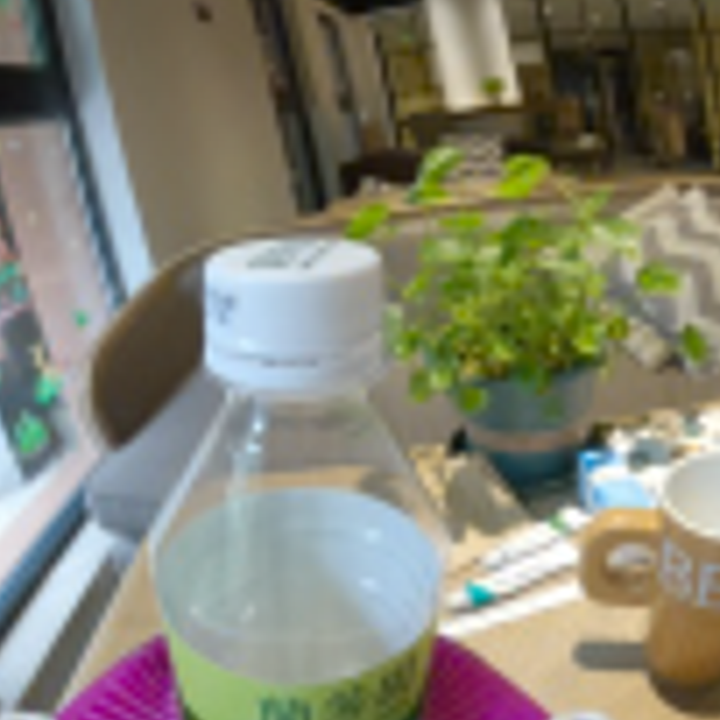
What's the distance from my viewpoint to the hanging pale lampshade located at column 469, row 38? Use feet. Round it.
15
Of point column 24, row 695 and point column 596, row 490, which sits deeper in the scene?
point column 24, row 695
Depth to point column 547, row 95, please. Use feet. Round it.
18
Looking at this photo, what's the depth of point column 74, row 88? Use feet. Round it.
5
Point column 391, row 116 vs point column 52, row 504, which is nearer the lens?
point column 52, row 504
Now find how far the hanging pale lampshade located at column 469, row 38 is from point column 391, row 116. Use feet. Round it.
5
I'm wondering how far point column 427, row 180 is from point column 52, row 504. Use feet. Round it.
4
